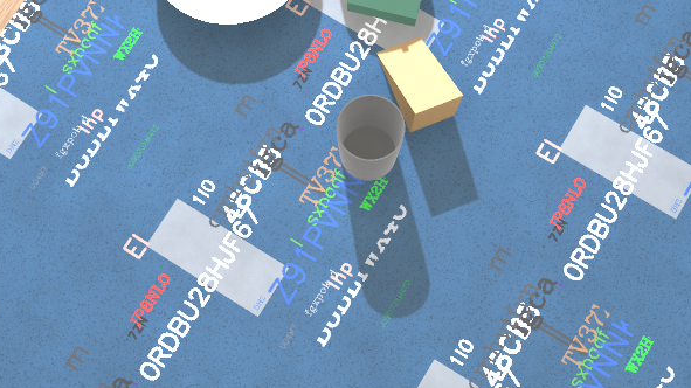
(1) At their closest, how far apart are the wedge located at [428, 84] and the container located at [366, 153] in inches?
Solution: approx. 0.6 inches
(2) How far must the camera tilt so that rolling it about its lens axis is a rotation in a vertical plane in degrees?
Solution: approx. 79°
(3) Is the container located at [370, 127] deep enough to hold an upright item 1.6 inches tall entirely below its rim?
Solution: yes
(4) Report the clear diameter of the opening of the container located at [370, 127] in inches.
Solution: approx. 2.0 inches
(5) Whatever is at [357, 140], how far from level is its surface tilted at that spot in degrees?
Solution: approx. 0°
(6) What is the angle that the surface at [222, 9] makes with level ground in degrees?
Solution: approx. 38°
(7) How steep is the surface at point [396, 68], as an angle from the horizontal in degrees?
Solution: approx. 36°
